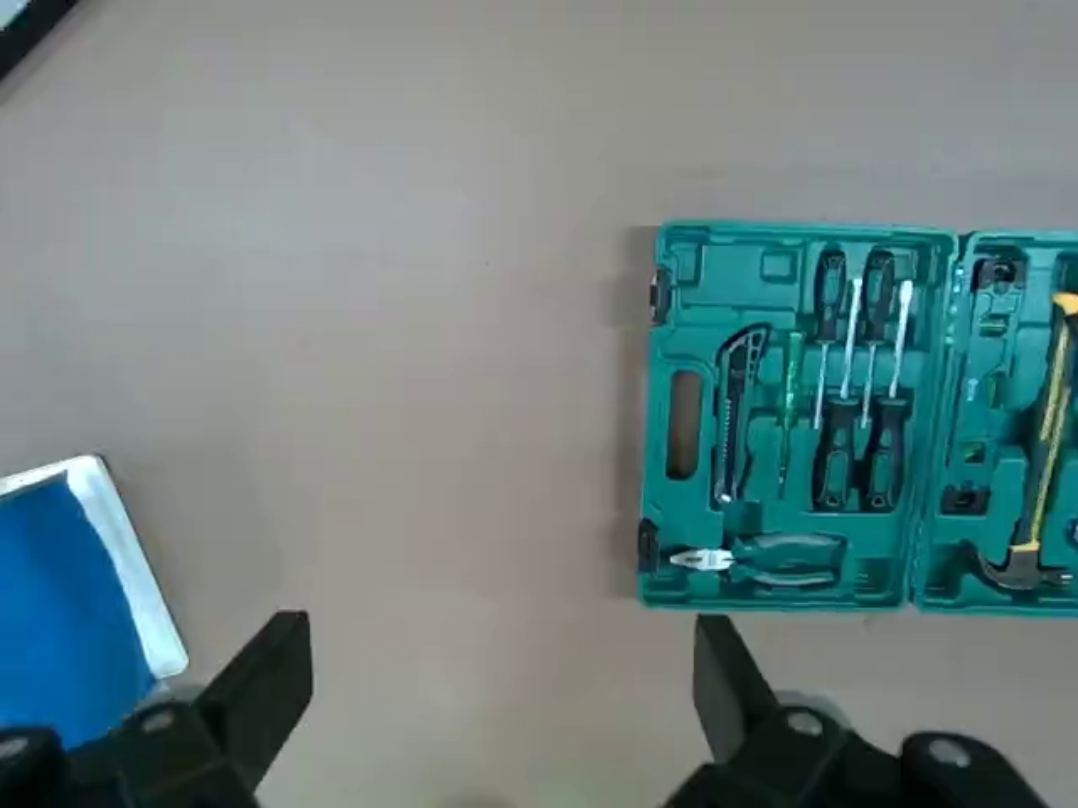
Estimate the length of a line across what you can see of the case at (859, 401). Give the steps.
Real span ≈ 35.5 cm
Edge pixels: (857, 608), (861, 226)
Span in the image = sqrt((861 - 857)^2 + (608 - 226)^2) = 382 px
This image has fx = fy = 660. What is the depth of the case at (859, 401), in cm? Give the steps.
Distance = focal length * real span / span in the image = 660 * 35.5 / 382 = 61.3 cm
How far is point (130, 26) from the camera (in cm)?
55.0
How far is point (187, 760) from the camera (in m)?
0.085
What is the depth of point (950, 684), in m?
0.665
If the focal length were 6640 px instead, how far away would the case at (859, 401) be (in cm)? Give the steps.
Distance = focal length * real span / span in the image = 6640 * 35.5 / 382 = 617.1 cm
